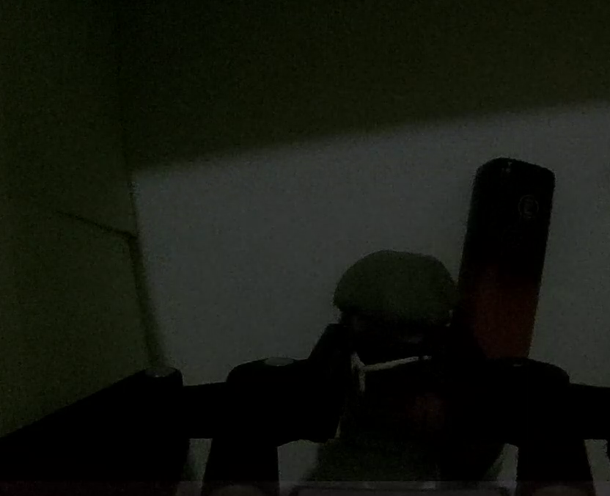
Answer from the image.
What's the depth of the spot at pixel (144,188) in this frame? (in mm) 175
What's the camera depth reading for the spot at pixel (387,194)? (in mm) 172
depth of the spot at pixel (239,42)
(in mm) 177
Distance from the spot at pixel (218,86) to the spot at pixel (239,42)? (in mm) 17
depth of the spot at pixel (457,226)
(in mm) 171
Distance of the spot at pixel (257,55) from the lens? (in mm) 176
